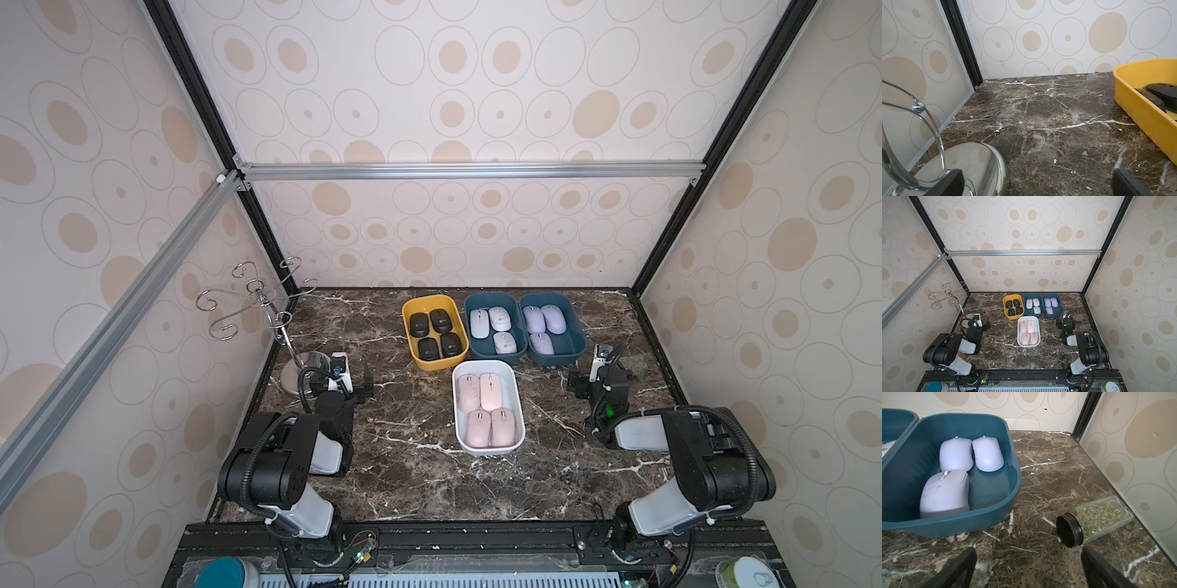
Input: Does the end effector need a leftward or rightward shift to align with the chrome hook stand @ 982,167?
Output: Left
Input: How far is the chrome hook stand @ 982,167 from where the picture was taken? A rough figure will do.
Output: 9 in
